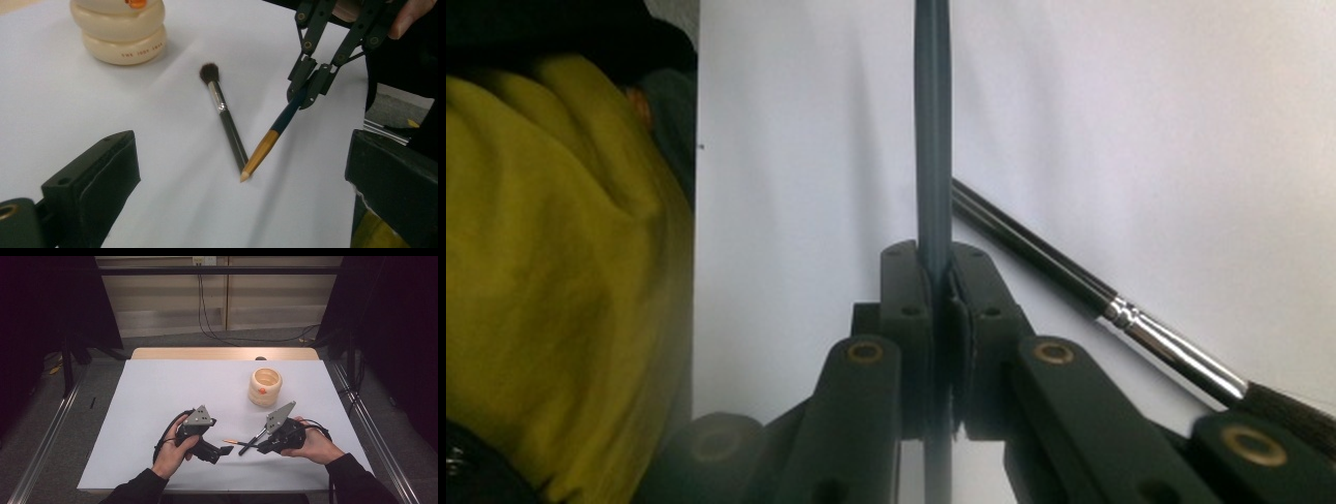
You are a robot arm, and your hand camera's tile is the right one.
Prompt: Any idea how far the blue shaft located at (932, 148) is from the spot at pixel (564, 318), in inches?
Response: roughly 9.0 in

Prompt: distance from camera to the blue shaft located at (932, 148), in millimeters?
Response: roughly 93 mm

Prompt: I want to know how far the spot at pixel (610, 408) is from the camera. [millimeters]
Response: roughly 229 mm

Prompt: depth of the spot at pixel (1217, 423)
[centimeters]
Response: roughly 5.7 cm

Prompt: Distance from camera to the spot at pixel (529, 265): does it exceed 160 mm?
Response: yes

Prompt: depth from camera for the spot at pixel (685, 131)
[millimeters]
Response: roughly 315 mm

